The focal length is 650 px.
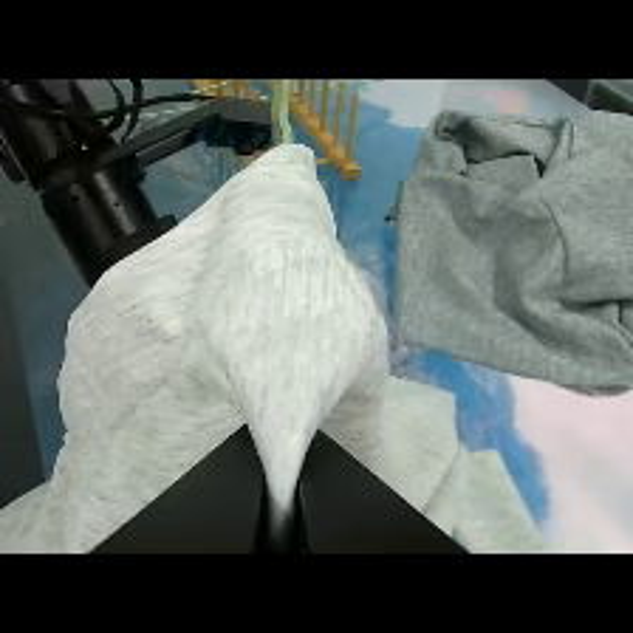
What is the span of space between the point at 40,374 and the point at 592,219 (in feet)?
1.754

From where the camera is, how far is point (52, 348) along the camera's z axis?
1.945ft

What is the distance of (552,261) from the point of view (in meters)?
0.615

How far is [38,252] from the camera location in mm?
693

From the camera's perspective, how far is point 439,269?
659 millimetres

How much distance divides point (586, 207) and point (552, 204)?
33mm

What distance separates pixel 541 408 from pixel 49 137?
44.5 centimetres

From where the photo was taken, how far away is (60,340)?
1.971ft

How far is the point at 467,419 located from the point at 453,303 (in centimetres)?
13.5

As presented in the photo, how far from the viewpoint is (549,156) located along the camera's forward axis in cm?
65.6

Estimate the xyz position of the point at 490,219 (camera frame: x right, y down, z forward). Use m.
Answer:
(0.216, -0.133, 0.651)

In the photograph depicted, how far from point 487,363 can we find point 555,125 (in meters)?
0.285

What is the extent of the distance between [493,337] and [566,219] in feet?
0.459

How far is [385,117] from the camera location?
0.948m

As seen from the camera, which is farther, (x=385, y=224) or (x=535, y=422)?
(x=385, y=224)

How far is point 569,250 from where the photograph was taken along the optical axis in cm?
61.8

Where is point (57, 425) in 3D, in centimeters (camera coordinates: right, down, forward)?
(-17.8, 6.1, 53.2)

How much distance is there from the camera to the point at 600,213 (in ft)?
2.054

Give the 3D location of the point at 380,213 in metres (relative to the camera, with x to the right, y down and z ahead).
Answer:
(0.125, -0.164, 0.770)

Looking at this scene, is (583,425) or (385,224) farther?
(385,224)
